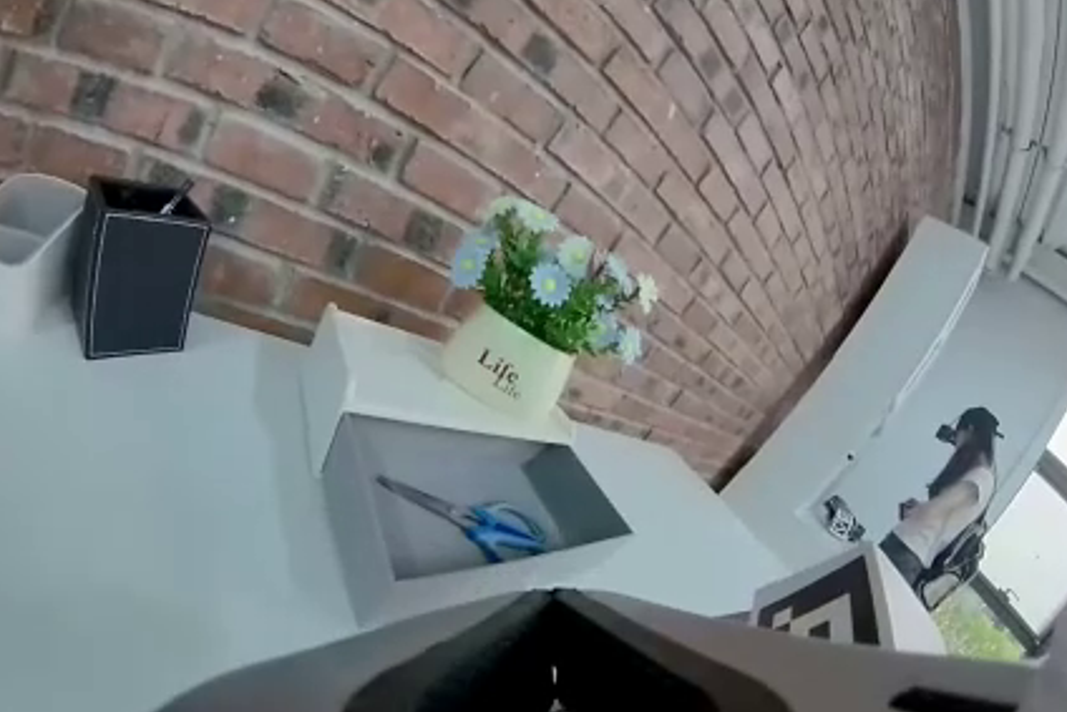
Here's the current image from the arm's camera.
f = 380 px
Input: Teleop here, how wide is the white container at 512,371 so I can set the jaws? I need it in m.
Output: About 0.071 m across.
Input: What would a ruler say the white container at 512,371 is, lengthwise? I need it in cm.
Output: It measures roughly 11.3 cm.
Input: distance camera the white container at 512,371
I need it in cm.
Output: Approximately 33.7 cm.
